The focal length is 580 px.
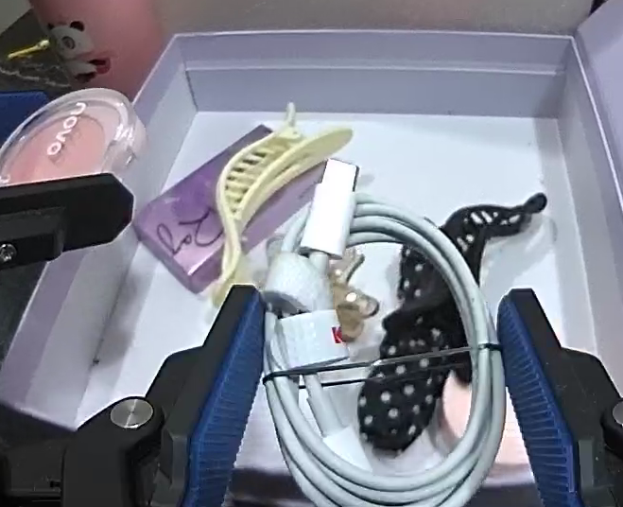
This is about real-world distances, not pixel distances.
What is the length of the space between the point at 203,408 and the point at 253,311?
31mm

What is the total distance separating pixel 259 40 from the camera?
11.79 inches

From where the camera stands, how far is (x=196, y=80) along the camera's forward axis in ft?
1.073

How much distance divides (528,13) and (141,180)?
8.54 inches

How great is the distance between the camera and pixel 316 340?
0.115 meters

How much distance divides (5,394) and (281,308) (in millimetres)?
128

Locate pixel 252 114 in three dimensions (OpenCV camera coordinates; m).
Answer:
(-0.036, -0.081, 0.338)

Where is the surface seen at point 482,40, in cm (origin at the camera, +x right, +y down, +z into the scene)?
(8.7, -10.9, 27.6)

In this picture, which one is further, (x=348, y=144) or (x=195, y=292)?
(x=348, y=144)

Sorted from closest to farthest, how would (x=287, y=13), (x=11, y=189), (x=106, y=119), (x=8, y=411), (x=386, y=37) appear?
(x=11, y=189) < (x=106, y=119) < (x=8, y=411) < (x=386, y=37) < (x=287, y=13)

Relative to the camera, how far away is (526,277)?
24.8 cm

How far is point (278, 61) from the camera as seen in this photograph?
0.308 metres

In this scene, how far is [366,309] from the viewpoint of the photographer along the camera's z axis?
0.234 m

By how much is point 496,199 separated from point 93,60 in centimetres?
23.5

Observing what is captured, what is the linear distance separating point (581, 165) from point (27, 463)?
0.836 ft

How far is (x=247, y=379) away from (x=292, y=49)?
0.233m

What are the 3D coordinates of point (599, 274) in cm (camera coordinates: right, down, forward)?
(12.0, 1.2, 22.5)

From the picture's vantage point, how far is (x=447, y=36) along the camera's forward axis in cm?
27.9

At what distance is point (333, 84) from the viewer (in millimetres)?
313

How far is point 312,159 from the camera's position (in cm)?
27.6

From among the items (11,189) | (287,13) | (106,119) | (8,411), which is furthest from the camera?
(287,13)

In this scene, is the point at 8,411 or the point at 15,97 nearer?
the point at 15,97

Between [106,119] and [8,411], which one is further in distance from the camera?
[8,411]
